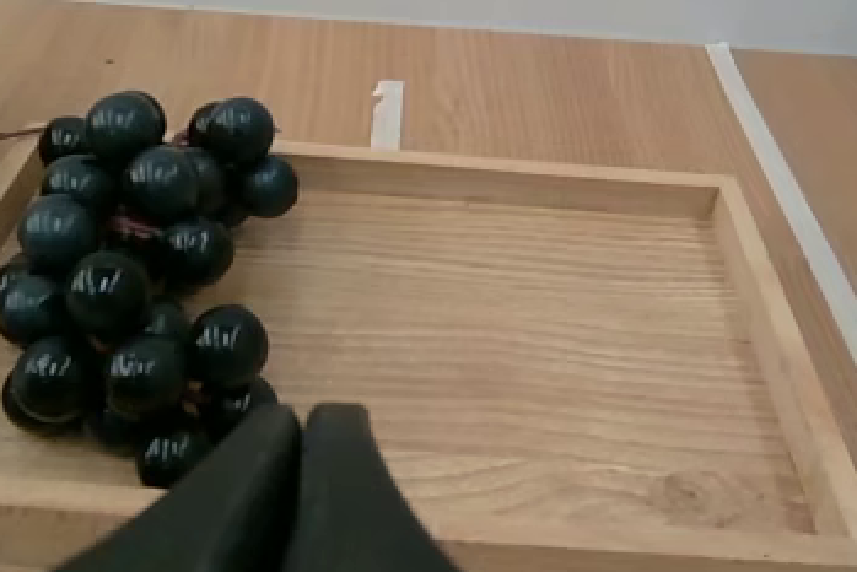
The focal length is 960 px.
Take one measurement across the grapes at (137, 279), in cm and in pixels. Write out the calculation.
Real span ~ 9.9 cm
Edge pixels: (119, 453), (156, 102)
Span in the image = sqrt((156 - 119)**2 + (453 - 102)**2) = 353 px
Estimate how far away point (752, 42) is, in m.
0.489
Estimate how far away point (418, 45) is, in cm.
46.9
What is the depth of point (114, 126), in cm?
26.9
